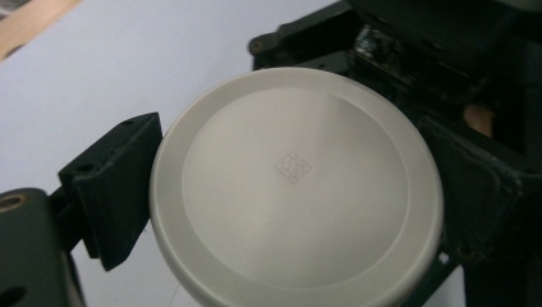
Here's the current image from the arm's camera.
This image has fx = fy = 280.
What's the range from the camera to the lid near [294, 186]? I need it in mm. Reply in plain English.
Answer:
80mm.
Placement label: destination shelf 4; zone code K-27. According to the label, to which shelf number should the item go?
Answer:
The item should go to shelf 4.
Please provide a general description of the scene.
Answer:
A round, pale object with a raised rim and a small diamond-shaped emblem at its centre lies between the dark jaws of a gripper. Beneath it is a plain, light-coloured surface. Dark mechanical parts are visible towards the upper right, and a strip of brownish material appears in the upper left corner.
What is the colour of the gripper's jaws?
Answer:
Black or very dark grey.
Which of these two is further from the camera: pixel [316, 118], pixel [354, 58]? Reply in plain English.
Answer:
My answer is pixel [354, 58].
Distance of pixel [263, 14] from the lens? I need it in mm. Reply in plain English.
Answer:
Maybe 382mm.
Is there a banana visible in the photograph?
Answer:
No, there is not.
